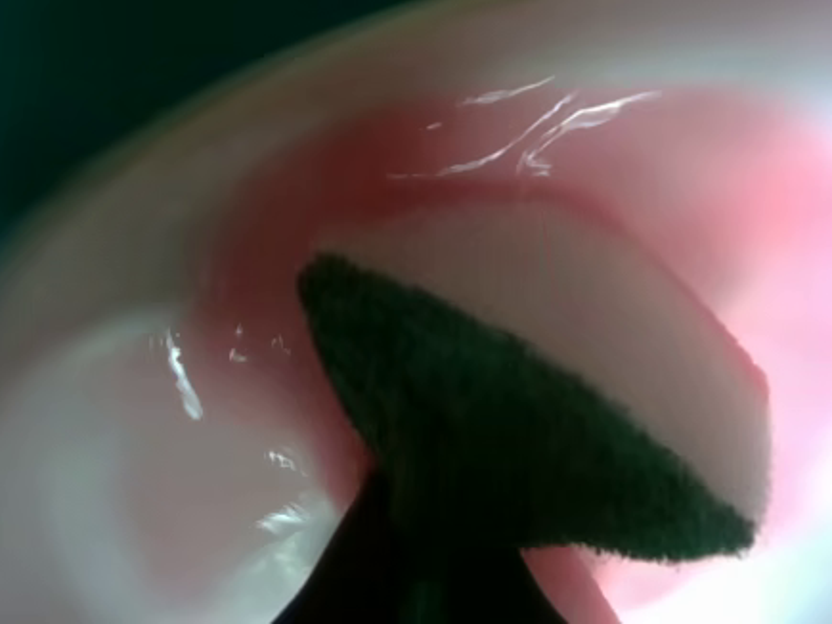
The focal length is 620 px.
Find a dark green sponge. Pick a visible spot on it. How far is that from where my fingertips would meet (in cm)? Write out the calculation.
Where the fingertips would meet: at (412, 501), depth ≈ 9.5 cm
Dark green sponge: at (521, 462), depth ≈ 8.1 cm
Ahead = object depth - fingertip depth = 8.1 - 9.5 = -1.4 cm
Right of the fingertips ≈ 1.4 cm
Down from the fingertips ≈ -1.0 cm
Distance = sqrt(ahead^2 + right^2 + down^2) = sqrt((-1.4)^2 + 1.4^2 + (-1.0)^2) = 2.2 cm
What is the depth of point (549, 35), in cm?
6.8
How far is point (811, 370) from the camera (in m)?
0.090
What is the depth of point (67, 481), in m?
0.092
